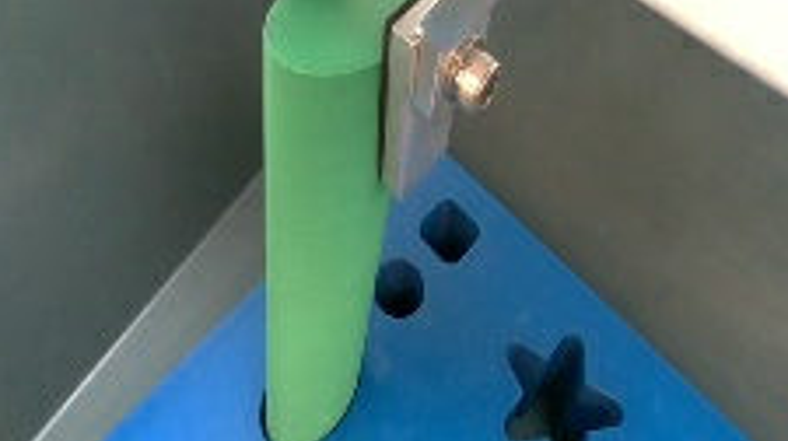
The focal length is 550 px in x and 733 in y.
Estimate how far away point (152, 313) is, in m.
0.298
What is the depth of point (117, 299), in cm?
28.6
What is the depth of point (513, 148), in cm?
28.5
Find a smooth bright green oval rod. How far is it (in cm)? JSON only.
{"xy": [323, 40], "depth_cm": 11.7}
